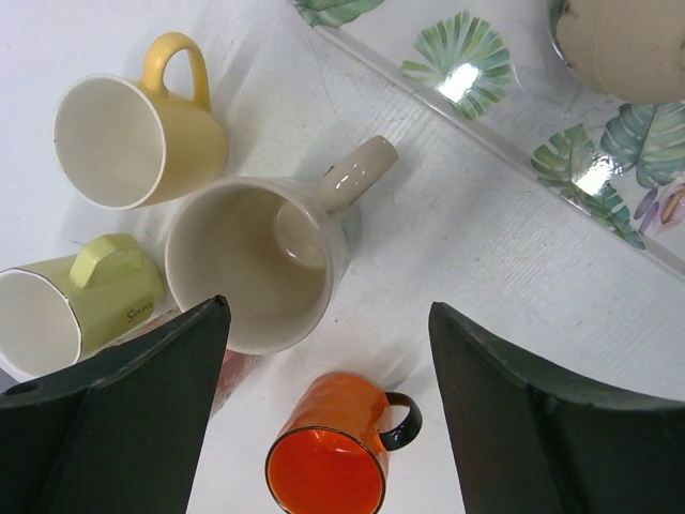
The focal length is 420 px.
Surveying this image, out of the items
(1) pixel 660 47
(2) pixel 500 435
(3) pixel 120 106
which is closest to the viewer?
(2) pixel 500 435

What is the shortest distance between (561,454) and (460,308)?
282mm

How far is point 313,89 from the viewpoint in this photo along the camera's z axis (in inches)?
12.49

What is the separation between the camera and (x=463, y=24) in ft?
0.921

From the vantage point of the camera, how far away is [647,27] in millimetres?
176

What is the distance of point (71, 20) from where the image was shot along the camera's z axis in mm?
346

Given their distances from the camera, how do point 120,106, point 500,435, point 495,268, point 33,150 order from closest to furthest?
point 500,435 → point 120,106 → point 495,268 → point 33,150

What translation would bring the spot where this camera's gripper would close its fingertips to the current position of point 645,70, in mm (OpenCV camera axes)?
(141, -103, 36)

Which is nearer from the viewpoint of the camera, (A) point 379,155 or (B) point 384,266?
(A) point 379,155

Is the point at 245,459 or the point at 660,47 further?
the point at 245,459

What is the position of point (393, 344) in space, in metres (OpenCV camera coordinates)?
(0.045, 0.069, 0.353)

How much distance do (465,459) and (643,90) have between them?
0.193 meters

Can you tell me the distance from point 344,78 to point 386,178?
8.0cm

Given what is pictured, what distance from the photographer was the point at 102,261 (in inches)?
11.17

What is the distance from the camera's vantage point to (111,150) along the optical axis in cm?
28.7

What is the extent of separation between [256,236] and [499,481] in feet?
0.791

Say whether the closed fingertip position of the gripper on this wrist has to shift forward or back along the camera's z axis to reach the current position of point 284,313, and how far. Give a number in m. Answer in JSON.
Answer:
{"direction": "forward", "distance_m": 0.095}

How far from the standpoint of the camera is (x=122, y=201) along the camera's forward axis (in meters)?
0.266

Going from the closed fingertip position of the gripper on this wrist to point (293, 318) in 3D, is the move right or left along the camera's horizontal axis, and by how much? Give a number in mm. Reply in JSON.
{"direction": "left", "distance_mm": 21}

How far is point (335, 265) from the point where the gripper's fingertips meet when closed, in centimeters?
6.4

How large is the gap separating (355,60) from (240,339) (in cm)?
21.4

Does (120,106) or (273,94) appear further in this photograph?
(273,94)

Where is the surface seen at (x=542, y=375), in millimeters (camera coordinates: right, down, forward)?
(39, 22, 82)

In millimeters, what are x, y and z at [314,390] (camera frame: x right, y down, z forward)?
(-22, 107, 350)

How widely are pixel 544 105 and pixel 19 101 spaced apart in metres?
0.437

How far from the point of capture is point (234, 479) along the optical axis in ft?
1.395

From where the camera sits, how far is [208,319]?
128 millimetres
